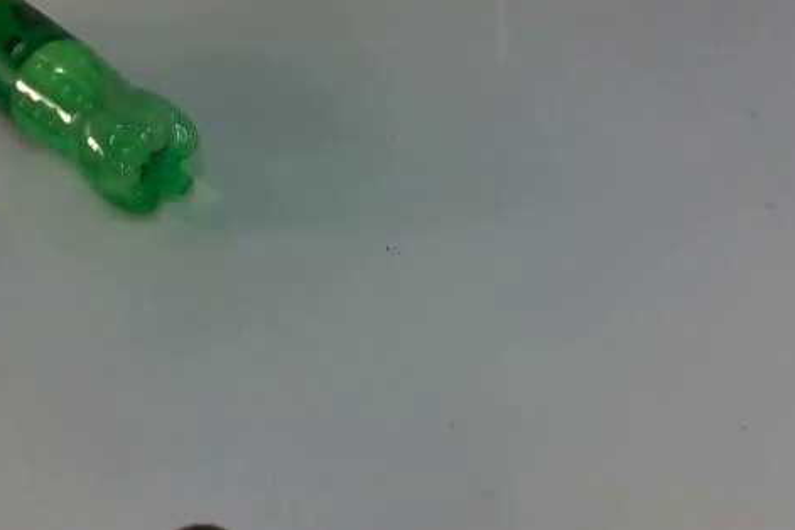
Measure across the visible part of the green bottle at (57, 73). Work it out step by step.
True size ≈ 5.7 cm
Edge pixels: (19, 127), (80, 42)
Size in the image = √((80 − 19)² + (127 − 42)²) = 105 px
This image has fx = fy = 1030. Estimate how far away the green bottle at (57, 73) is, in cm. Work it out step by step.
Distance = focal length × true size ÷ size in the image = 1030 × 5.7 ÷ 105 = 55.9 cm
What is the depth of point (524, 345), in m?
0.488
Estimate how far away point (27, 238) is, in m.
0.548
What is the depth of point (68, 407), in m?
0.477
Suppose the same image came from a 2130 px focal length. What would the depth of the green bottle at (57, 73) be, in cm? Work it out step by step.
Distance = focal length × true size ÷ size in the image = 2130 × 5.7 ÷ 105 = 115.6 cm
